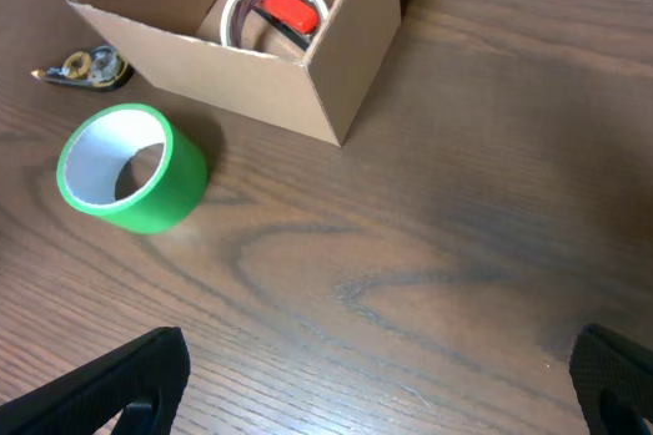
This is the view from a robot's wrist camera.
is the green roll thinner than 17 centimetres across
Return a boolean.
true
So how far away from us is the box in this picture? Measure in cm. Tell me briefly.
The camera is separated from the box by 26.0 centimetres.
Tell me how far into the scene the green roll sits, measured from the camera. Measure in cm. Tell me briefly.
The depth of the green roll is 31.6 centimetres.
